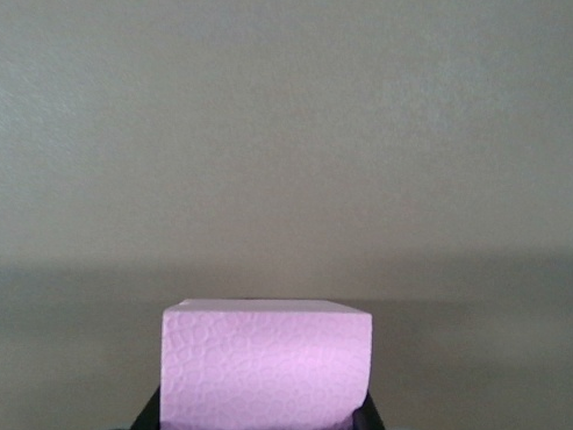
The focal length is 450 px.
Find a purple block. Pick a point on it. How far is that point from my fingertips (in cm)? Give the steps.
Where the fingertips would meet: pixel (264, 414), depth ~ 16.4 cm
Purple block: pixel (264, 381), depth ~ 13.0 cm
Ahead = object depth - fingertip depth = 13.0 - 16.4 = -3.4 cm
Right of the fingertips ~ 0.2 cm
Down from the fingertips ~ -2.3 cm
Straight-line distance = sqrt(ahead**2 + right**2 + down**2) = sqrt((-3.4)**2 + 0.2**2 + (-2.3)**2) = 4.1 cm
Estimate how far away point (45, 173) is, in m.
0.195
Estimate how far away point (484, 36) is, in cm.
19.7
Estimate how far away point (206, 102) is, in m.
0.195
